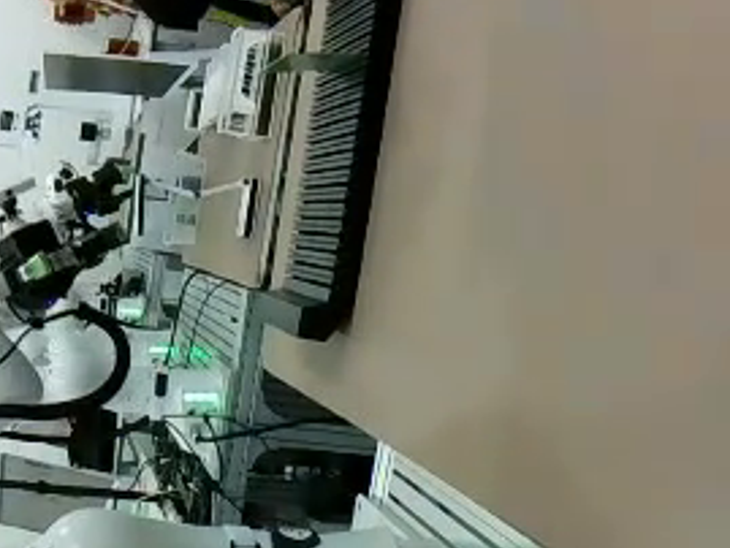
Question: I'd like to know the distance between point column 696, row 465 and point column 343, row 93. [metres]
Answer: 0.63m

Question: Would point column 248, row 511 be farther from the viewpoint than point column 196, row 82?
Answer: Nope

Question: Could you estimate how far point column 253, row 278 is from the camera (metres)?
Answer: 2.07m

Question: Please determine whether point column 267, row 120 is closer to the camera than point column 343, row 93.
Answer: Nope

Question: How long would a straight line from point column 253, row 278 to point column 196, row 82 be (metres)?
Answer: 1.18m

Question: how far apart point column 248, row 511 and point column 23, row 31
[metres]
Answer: 3.33m

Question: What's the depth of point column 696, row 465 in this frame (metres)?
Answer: 0.41m

